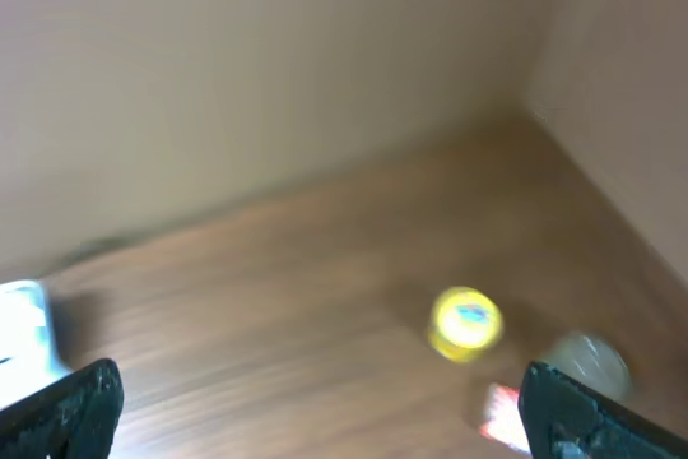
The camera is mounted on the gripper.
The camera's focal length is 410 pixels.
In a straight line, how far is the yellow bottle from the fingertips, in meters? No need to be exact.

0.36

